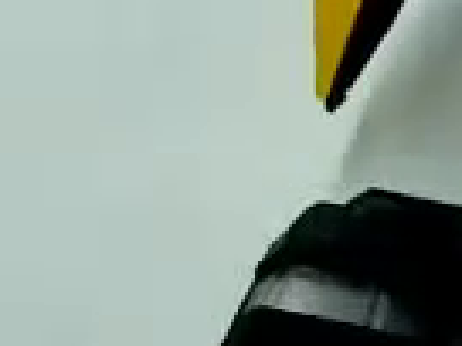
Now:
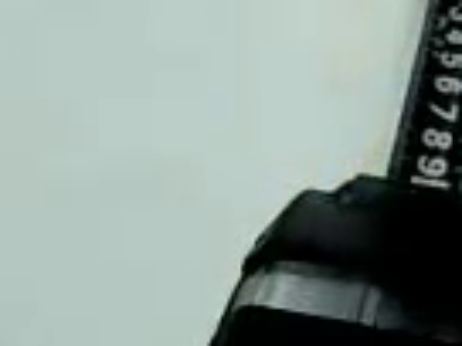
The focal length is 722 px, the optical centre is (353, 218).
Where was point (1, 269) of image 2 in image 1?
[16, 272]
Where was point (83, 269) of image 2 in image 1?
[98, 276]
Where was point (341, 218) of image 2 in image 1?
moved
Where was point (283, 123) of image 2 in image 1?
[301, 145]
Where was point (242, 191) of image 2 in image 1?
[259, 208]
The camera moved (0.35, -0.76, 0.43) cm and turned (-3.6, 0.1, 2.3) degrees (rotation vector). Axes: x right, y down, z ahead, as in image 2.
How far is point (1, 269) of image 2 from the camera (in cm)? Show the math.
In image 1: (16, 272)
Lens distortion: too large to triangulate
Depth by eye: about 19.4 cm
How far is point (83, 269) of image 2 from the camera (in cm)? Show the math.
In image 1: (98, 276)
Lens distortion: too large to triangulate
Depth by eye: about 19.4 cm
